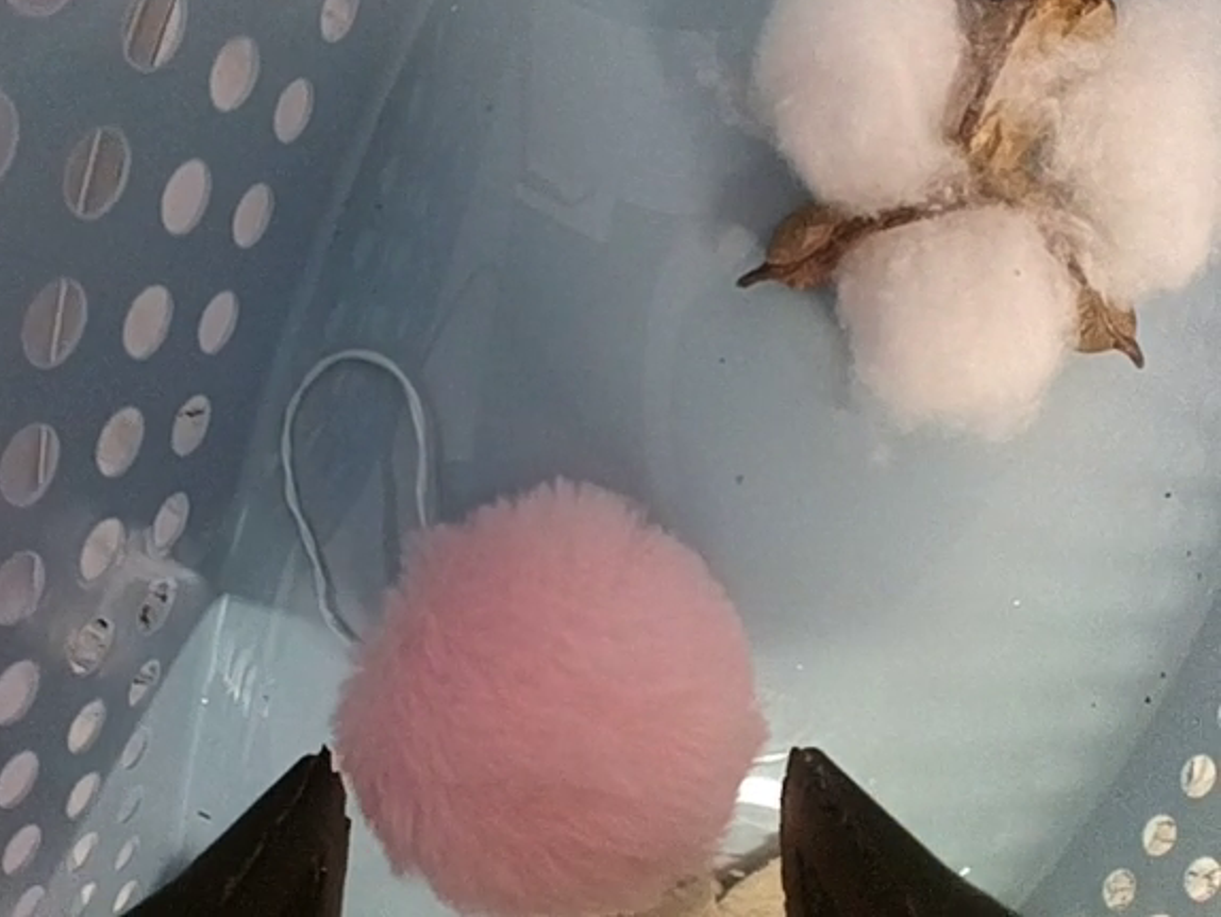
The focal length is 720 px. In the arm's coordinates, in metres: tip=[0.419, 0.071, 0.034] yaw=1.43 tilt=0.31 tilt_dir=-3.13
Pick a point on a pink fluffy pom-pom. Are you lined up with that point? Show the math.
Pink fluffy pom-pom: pixel (552, 730)
Spot straight below the gripper: (567, 711)
Gap right in the image ≈ 0.001 m
Gap up in the image ≈ 0.024 m, ignoring height (the point only appears below the landing spot because of the viewpoint)
Image right, in the arm's axes = (cos(yaw), sin(yaw)) = (cos(1.43), sin(1.43)) = (0.140, 0.990)
Image up, in the arm's axes = (-sin(yaw), cos(yaw)) = (-0.990, 0.140)
Move = gap right × image right + gap up × image up = 0.001 × (0.140, 0.990) + 0.024 × (-0.990, 0.140) = (-0.024, 0.004) m
Target = tip + move = (0.419, 0.071) + (-0.024, 0.004) = (0.395, 0.075) m
Distance to move = √((-0.024)² + 0.004²) = 0.024 m
Lined up (within 0.02 m)? 0.024 ≥ 0.02, so no
